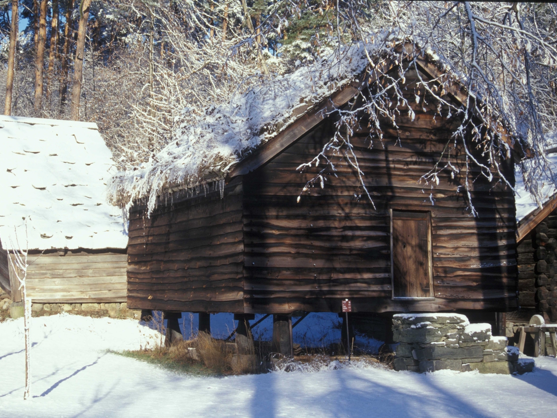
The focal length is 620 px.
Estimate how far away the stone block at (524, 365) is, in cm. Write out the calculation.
Edges: (511, 363), (534, 363)
Physical span ≈ 38.1 cm
Span in pixels = 534 − 511 = 23 px
Depth = focal length × physical span ÷ span in pixels = 620 × 38.1 ÷ 23 = 1027.0 cm
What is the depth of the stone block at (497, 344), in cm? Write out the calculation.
Edges: (486, 345), (507, 345)
Physical span ≈ 34.3 cm
Span in pixels = 507 − 486 = 21 px
Depth = focal length × physical span ÷ span in pixels = 620 × 34.3 ÷ 21 = 1012.7 cm
